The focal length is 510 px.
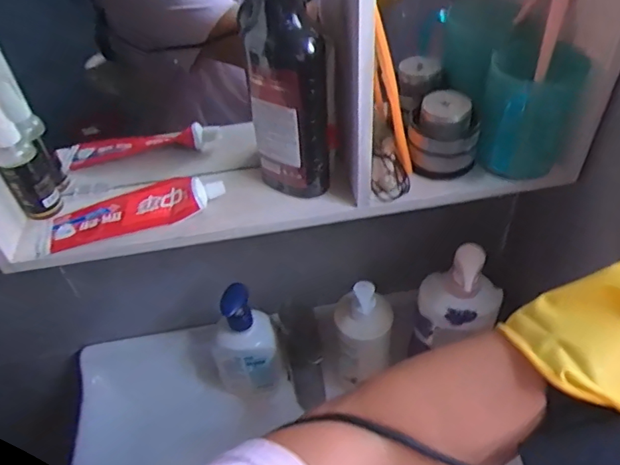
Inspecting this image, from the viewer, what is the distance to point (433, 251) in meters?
0.741

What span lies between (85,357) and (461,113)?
0.593m

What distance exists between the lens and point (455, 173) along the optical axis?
0.510 m

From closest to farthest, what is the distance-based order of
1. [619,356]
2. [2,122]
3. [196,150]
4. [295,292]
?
[619,356] < [2,122] < [196,150] < [295,292]

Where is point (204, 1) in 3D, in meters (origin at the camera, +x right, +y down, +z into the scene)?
(-0.172, -0.376, 0.824)

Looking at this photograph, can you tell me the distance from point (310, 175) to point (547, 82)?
0.234 meters

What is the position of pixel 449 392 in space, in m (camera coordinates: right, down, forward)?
(0.085, 0.097, 0.307)

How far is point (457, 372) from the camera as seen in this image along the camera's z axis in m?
0.311

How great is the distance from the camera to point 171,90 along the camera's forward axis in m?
0.944

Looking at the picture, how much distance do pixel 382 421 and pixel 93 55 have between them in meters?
1.203

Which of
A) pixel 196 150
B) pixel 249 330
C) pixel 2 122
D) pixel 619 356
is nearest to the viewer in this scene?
pixel 619 356

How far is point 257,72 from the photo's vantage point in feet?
1.438

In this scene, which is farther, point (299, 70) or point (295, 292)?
point (295, 292)

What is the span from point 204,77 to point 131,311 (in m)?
0.405

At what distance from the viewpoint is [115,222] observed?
0.484 metres

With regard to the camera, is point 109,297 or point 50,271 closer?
point 50,271

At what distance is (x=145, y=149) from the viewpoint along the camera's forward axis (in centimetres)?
56.7

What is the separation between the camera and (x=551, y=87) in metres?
0.462

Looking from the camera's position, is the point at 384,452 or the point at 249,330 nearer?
the point at 384,452

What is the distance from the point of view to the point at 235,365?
2.136 ft

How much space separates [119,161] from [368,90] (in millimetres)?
309

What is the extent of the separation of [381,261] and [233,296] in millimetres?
232

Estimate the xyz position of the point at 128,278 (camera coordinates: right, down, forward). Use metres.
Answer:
(-0.197, 0.050, 0.549)
